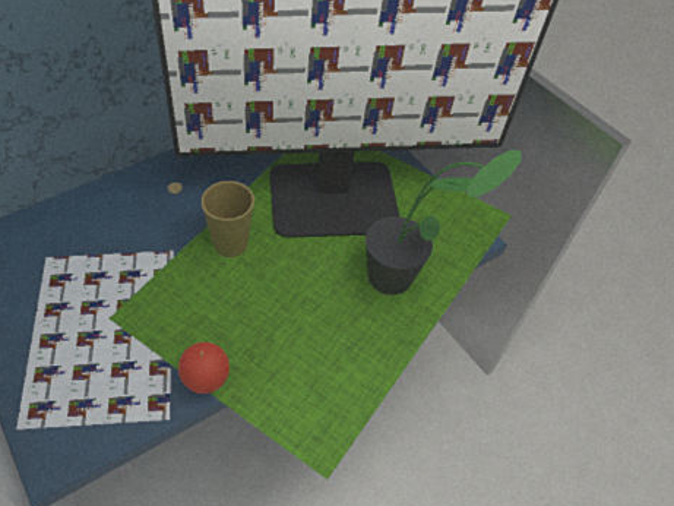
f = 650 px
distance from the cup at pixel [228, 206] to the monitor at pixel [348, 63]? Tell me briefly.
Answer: Roughly 30.1 centimeters in a straight line.
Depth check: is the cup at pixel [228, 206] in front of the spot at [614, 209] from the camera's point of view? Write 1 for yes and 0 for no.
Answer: 1
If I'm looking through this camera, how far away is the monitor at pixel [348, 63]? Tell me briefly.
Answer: Somewhere near 92.8 centimeters.
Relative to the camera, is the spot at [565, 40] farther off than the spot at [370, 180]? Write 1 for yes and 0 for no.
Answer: 1
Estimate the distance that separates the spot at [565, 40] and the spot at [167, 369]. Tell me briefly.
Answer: I'd say 230.5 centimeters.
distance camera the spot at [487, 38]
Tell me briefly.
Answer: I'd say 92.6 centimeters.
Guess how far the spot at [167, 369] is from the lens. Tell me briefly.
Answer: About 93.1 centimeters from the camera.
